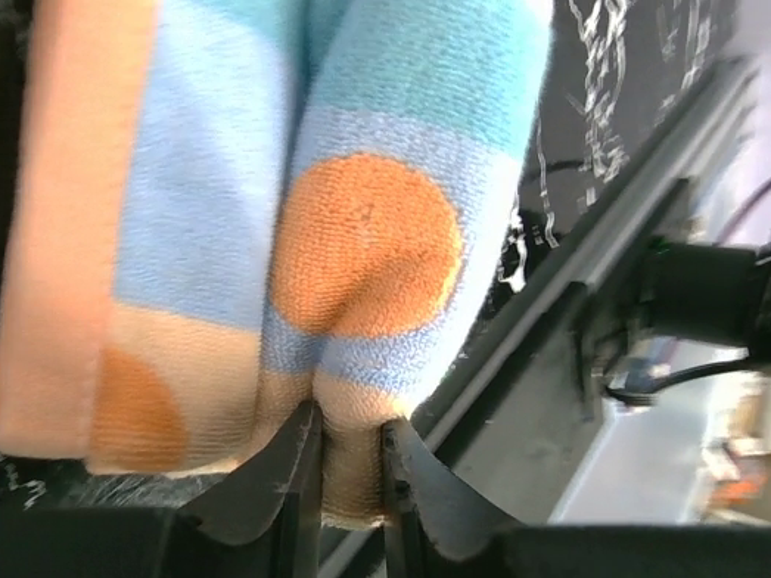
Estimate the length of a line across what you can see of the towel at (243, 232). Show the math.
True size ≈ 9.4 cm
Endpoints: (16, 204), (494, 264)
Size in the image = √((494 − 16)² + (264 − 204)²) = 482 px
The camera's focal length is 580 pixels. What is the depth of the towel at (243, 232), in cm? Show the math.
Distance = focal length × true size / size in the image = 580 × 9.4 / 482 = 11.3 cm
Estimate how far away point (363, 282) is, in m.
0.12
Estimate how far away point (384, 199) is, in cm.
11.7
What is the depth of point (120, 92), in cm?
9.8
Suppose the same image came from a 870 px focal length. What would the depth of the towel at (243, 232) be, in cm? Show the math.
Distance = focal length × true size / size in the image = 870 × 9.4 / 482 = 17.0 cm
